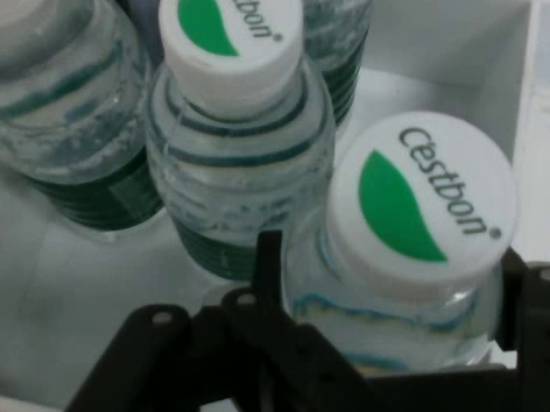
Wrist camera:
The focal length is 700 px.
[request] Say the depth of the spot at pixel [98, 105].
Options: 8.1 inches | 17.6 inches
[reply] 8.1 inches
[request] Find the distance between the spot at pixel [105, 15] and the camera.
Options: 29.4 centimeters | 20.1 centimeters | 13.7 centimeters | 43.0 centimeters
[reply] 20.1 centimeters
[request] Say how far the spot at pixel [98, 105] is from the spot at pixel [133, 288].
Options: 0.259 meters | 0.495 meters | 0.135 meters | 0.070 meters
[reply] 0.135 meters
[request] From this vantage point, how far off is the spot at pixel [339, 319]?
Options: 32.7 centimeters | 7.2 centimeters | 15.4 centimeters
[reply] 15.4 centimeters
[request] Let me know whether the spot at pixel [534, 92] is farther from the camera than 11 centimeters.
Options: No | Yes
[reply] Yes
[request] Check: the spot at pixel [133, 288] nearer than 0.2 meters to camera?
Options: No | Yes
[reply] No
